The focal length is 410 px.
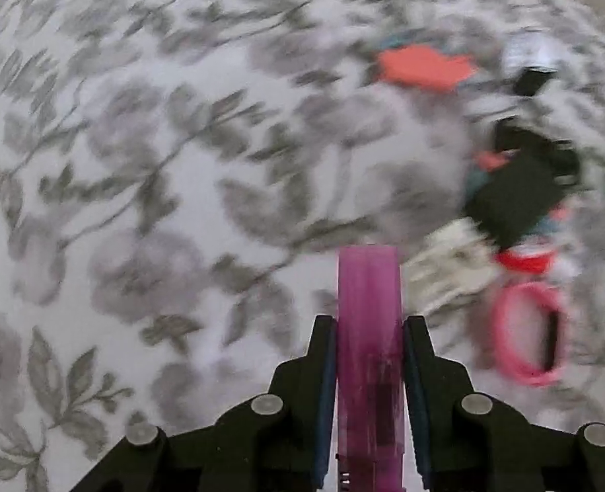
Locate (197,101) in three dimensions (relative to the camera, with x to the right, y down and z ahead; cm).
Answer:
(-7.5, -9.7, 26.2)

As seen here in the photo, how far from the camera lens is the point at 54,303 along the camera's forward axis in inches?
8.35

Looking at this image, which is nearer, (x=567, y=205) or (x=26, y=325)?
(x=26, y=325)

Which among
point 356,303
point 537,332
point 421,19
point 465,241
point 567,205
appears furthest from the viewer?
point 421,19

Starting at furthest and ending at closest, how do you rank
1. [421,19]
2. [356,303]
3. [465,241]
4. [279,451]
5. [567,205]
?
1. [421,19]
2. [567,205]
3. [465,241]
4. [356,303]
5. [279,451]

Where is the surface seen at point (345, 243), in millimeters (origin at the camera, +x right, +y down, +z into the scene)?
(24, -1, 231)

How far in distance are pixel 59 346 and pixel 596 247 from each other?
1.173ft

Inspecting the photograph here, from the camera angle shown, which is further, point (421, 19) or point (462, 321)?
point (421, 19)

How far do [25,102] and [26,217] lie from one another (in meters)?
0.109

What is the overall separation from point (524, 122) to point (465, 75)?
6.1 centimetres

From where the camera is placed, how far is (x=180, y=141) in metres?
0.251

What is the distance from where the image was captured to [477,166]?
23.4 cm

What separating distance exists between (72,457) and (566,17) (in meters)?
0.580

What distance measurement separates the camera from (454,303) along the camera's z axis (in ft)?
0.723

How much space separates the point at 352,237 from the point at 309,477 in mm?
175

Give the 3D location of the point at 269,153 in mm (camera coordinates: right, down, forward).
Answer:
(-22, -57, 249)

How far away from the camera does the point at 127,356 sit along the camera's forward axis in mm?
205

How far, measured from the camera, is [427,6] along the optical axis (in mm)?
309

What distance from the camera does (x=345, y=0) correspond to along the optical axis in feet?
1.010

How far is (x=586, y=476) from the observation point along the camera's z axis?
0.049 meters

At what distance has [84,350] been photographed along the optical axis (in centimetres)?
20.4

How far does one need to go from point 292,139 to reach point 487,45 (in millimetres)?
201

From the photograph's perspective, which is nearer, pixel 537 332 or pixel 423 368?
pixel 423 368
